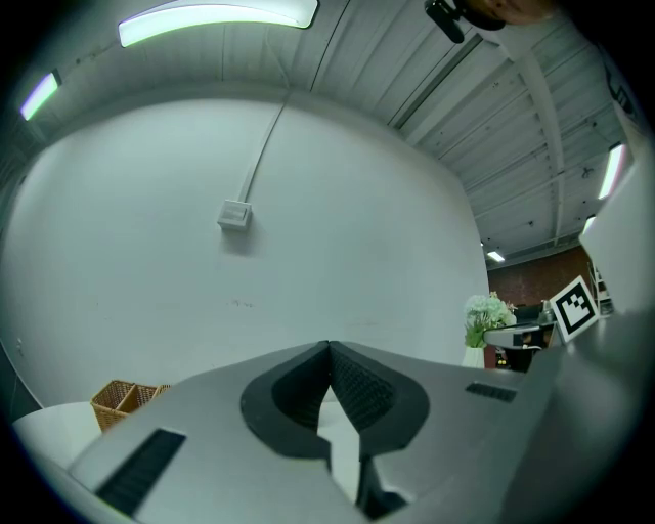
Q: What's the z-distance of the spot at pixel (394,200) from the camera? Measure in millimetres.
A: The spot at pixel (394,200) sits about 792 millimetres away.
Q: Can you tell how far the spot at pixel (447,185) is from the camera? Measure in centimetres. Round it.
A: I'd say 120 centimetres.
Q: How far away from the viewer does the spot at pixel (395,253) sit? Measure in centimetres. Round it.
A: Its depth is about 69 centimetres.
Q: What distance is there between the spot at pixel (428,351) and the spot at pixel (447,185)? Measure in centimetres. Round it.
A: That's roughly 150 centimetres.
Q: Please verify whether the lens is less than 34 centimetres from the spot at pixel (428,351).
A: no
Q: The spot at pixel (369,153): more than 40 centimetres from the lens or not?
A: yes
